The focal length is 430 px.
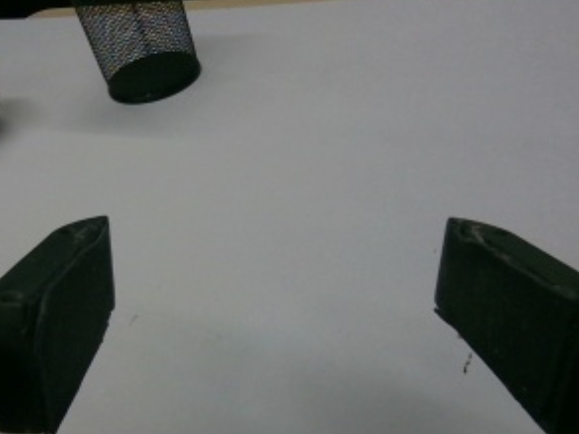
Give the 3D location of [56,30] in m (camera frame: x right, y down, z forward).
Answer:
(-0.291, -0.234, 0.503)

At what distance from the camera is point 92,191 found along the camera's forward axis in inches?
10.22

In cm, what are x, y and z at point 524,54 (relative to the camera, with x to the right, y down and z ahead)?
(15.8, -11.1, 31.2)

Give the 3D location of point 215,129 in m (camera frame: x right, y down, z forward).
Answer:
(-0.052, -0.060, 0.294)

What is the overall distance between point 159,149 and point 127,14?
10.0 cm

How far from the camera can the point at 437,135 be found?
10.23 inches

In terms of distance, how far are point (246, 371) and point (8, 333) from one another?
0.119 m

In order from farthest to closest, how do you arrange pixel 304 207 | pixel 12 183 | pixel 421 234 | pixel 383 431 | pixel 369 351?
pixel 12 183 > pixel 304 207 > pixel 421 234 > pixel 369 351 > pixel 383 431

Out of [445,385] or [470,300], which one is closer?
[470,300]

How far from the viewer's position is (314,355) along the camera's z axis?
0.169 metres

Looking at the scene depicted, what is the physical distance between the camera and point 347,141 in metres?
0.266

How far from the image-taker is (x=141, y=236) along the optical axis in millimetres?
226

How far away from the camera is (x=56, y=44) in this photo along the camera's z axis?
46.8 cm

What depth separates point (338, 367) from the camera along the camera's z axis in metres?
0.165

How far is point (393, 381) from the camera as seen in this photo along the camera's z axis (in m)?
0.160

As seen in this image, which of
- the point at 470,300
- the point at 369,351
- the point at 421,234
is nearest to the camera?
the point at 470,300

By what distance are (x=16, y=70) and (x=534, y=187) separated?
47.9 cm

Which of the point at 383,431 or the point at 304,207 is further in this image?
the point at 304,207

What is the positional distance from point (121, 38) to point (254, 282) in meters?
0.218

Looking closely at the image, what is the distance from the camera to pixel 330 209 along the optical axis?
0.742 feet

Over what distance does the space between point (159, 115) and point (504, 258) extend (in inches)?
11.21

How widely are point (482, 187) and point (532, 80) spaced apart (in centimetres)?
11.0

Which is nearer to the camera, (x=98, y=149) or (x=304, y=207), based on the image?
(x=304, y=207)
